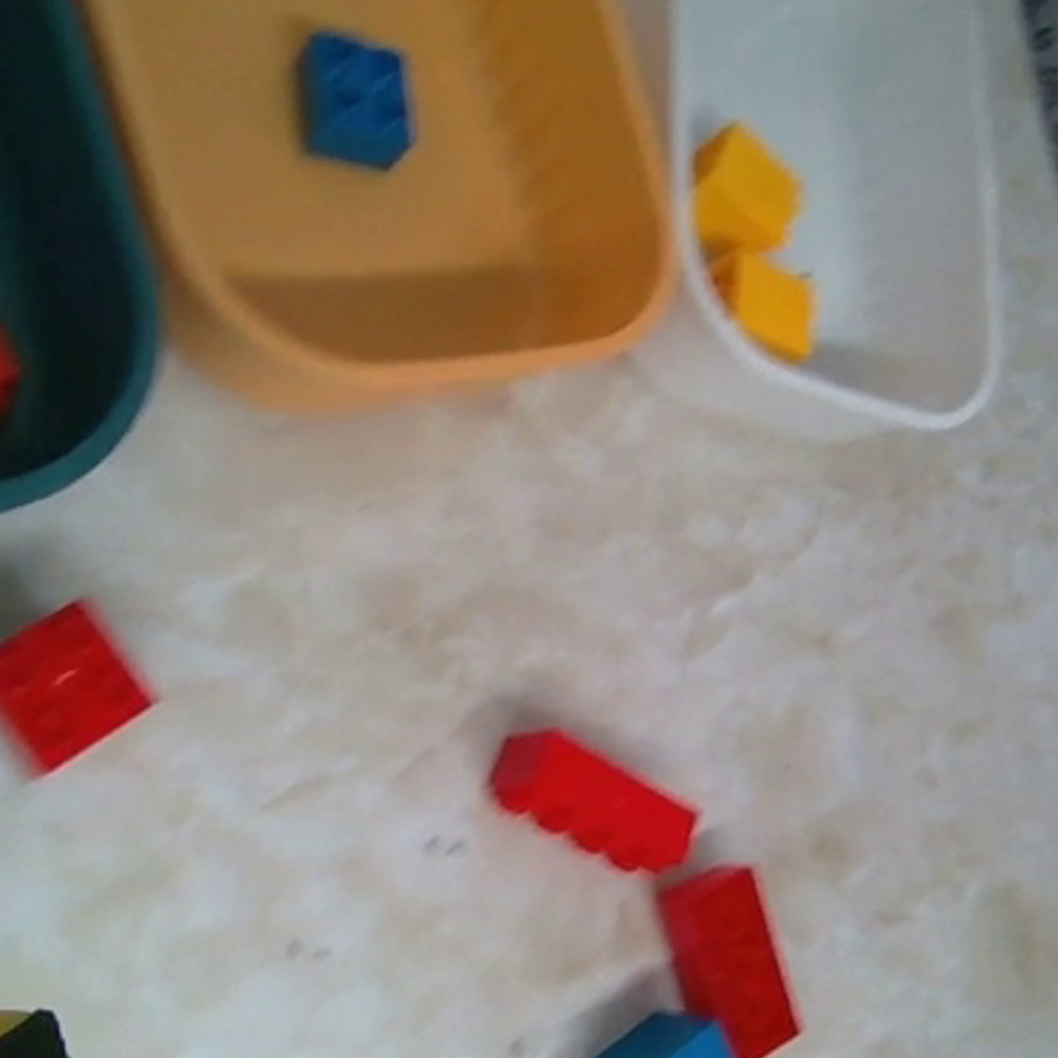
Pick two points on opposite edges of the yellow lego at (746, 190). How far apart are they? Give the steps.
Real size ≈ 4.4 cm
Opposite edges: (746, 128), (746, 247)
Size in the image = 247 − 128 = 119 px
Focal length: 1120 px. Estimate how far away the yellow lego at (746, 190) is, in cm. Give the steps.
Distance = focal length × real size / size in the image = 1120 × 4.4 / 119 = 41.4 cm
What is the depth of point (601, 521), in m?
0.406
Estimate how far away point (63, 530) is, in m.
0.305
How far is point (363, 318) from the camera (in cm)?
36.1
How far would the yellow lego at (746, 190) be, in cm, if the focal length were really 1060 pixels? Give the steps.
Distance = focal length × real size / size in the image = 1060 × 4.4 / 119 = 39.2 cm
